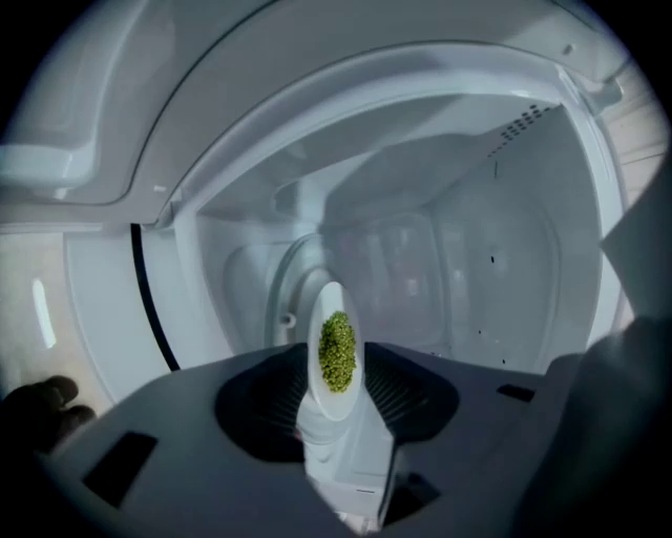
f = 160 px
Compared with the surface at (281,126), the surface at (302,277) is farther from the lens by 11.2 centimetres.
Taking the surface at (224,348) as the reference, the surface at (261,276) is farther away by 3.5 centimetres.
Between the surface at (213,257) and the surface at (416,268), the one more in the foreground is the surface at (213,257).
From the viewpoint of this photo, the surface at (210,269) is 7.4 centimetres away.
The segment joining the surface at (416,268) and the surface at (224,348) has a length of 26.9 centimetres.
